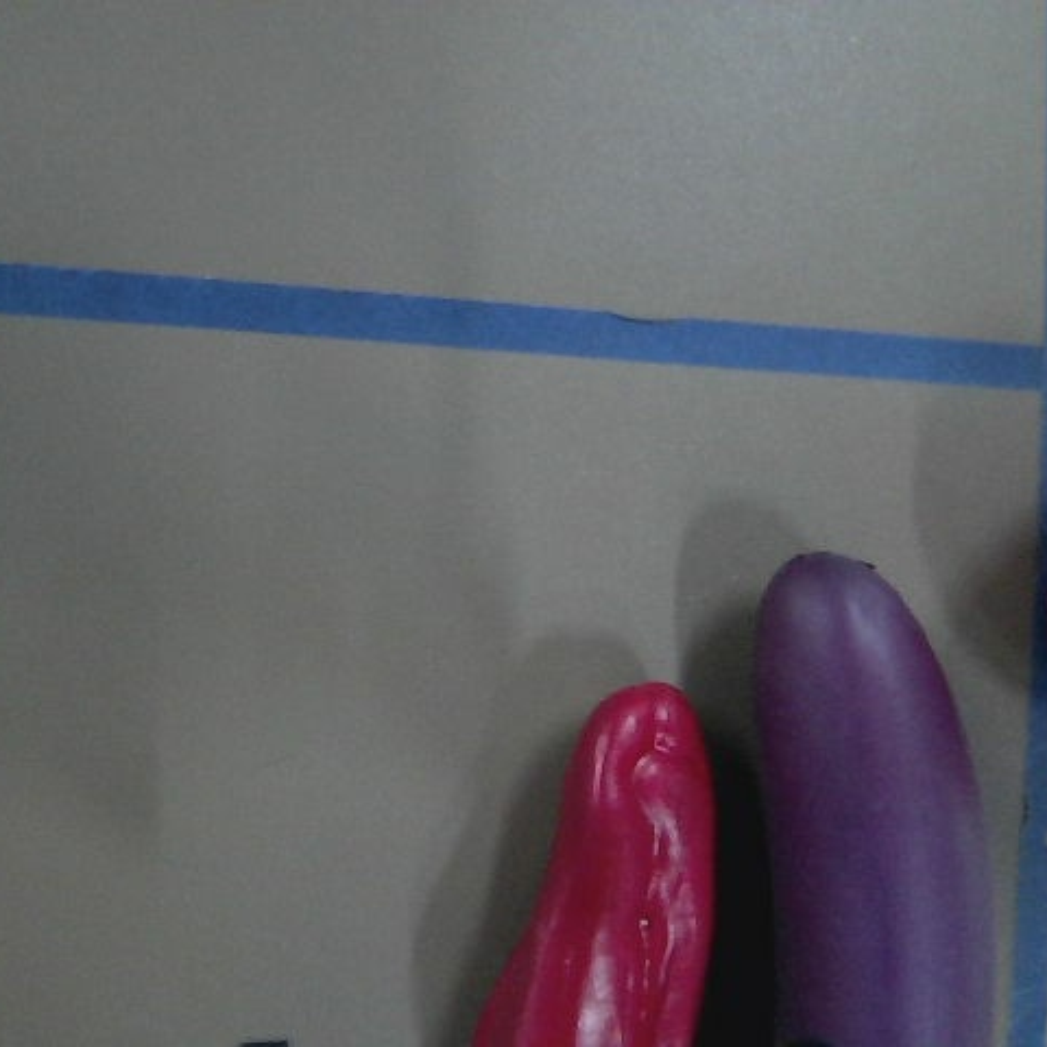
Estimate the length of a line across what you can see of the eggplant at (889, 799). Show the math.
Real span ≈ 3.8 cm
Endpoints: (766, 808), (977, 793)
Span in the image = √((977 − 766)² + (808 − 793)²) = 212 px
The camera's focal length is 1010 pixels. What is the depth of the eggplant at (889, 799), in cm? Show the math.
Depth = focal length × real span / span in the image = 1010 × 3.8 / 212 = 18.1 cm
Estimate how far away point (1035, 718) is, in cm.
22.2
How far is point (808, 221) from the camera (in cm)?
21.6
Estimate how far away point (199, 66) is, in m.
0.202
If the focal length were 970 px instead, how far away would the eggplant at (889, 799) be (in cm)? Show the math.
Depth = focal length × real span / span in the image = 970 × 3.8 / 212 = 17.4 cm
